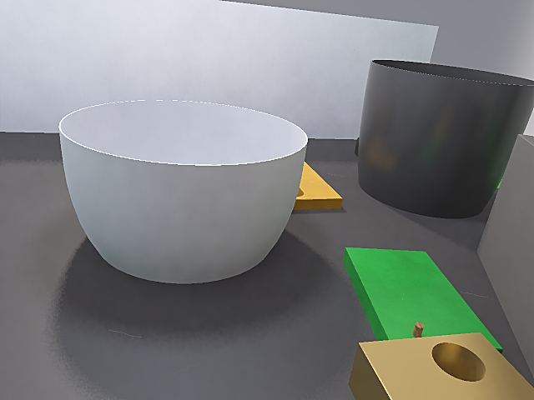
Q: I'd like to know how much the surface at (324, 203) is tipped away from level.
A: around 89°
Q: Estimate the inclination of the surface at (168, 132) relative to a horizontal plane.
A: around 86°
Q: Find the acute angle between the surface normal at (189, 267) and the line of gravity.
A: around 71°
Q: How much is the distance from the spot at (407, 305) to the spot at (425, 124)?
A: around 9.1 inches
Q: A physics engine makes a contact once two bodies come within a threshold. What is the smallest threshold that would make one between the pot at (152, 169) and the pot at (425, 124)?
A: around 5.5 inches
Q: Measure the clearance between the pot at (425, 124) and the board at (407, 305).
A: around 4.8 inches
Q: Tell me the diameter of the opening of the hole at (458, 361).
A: around 1.2 inches
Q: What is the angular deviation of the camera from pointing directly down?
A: around 66°
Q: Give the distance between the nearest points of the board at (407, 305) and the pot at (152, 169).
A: around 2.3 inches
